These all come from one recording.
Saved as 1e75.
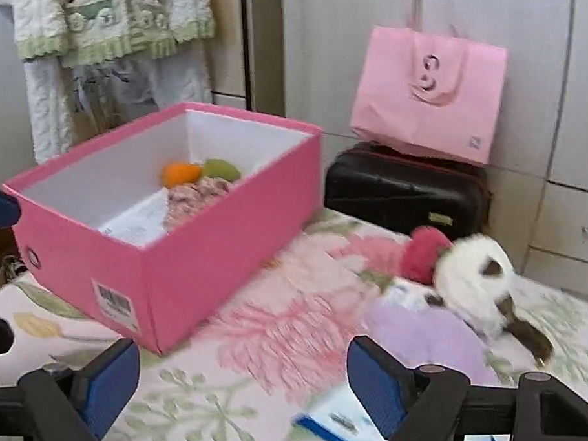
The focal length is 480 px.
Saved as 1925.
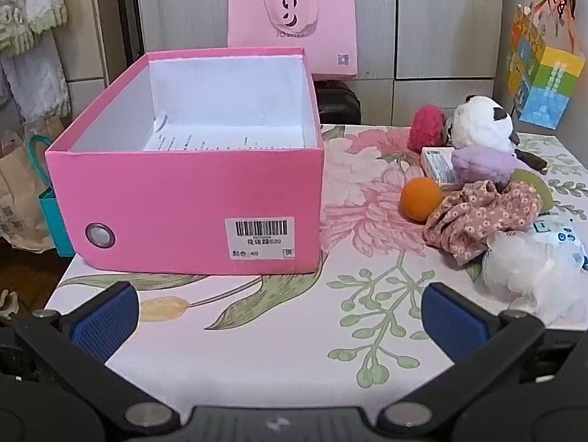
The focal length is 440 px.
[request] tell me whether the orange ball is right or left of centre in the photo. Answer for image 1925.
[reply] Right.
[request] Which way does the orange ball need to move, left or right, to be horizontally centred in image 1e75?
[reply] Right.
